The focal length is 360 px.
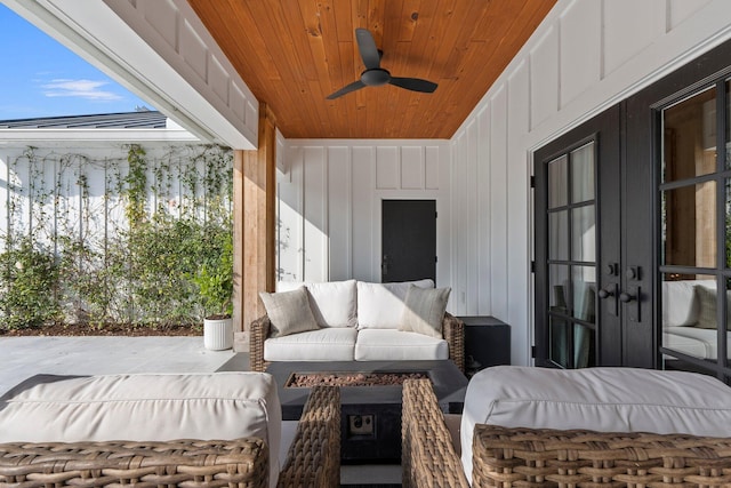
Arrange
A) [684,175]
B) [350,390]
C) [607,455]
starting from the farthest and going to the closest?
[350,390]
[684,175]
[607,455]

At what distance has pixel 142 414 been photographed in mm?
779

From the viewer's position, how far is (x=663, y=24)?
1.72 m

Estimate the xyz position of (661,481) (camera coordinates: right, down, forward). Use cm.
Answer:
(54, 43, 65)

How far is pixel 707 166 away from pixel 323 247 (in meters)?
4.88

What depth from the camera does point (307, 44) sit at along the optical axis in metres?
3.05

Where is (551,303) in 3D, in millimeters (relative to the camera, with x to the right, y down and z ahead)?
(1476, 472, 2881)

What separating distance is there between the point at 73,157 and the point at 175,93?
14.4 feet

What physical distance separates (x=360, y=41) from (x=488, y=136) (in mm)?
2064

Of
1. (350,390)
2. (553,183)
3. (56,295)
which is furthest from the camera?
(56,295)

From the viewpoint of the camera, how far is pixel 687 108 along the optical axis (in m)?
1.69

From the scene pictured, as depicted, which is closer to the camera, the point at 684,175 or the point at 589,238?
the point at 684,175

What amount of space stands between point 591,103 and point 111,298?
6.63 m

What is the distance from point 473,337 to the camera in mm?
3447

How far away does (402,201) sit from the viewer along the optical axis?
6.00 m

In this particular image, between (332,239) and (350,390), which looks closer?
(350,390)

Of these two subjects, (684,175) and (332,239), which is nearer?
(684,175)

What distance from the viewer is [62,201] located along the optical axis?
228 inches

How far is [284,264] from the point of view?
597 cm

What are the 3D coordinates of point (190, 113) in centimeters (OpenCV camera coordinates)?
(-159, -118, 328)

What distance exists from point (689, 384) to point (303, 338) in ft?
9.22

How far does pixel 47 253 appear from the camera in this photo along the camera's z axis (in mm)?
5715

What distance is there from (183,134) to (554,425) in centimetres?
576
